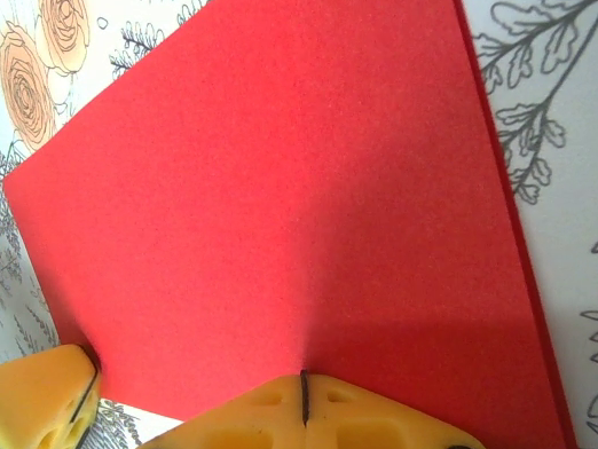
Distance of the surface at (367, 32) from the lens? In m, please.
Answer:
0.063 meters
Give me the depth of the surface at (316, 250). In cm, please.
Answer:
8.0 centimeters
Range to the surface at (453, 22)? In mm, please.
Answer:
56 millimeters
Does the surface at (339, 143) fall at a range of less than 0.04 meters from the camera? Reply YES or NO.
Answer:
NO
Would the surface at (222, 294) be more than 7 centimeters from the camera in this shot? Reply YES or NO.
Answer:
YES
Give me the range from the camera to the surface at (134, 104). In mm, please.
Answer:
106 millimeters
